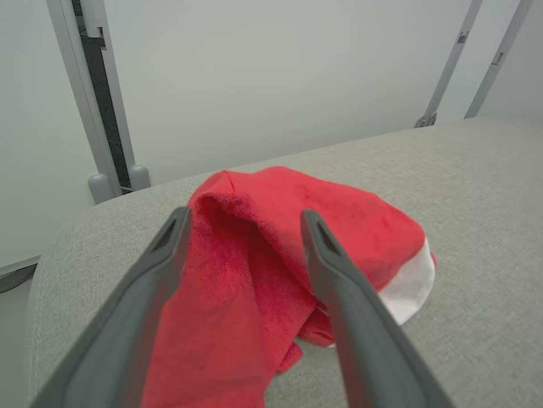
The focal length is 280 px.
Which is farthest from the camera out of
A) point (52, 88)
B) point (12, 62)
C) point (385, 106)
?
point (385, 106)

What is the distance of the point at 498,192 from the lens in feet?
1.175

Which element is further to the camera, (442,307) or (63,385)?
(442,307)

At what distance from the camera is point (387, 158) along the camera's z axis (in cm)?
42.1

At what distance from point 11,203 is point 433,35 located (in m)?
1.111

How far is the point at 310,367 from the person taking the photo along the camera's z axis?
17.9cm

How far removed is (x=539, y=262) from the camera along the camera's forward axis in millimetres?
270

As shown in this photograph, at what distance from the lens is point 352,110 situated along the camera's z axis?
0.815 metres

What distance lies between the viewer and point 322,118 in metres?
0.769

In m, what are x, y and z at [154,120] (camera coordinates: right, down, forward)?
(-0.232, -0.165, 0.523)

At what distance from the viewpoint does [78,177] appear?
0.499m

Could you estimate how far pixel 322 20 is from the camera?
587 millimetres

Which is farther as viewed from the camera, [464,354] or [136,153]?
[136,153]

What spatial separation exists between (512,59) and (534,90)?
4.16 inches

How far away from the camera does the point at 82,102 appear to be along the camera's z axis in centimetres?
43.5

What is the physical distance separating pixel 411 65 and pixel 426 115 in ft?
0.926

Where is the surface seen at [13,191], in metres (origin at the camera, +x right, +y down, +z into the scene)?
(-0.463, -0.023, 0.444)

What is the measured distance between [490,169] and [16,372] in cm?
85.0

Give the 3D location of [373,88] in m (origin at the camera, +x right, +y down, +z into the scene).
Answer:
(0.288, -0.329, 0.804)

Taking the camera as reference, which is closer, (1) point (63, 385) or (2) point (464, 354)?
(1) point (63, 385)

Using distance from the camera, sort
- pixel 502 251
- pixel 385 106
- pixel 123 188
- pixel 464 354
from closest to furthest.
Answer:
pixel 464 354
pixel 502 251
pixel 123 188
pixel 385 106

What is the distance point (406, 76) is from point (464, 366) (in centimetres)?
87.0

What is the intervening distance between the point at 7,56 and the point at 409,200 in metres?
0.574
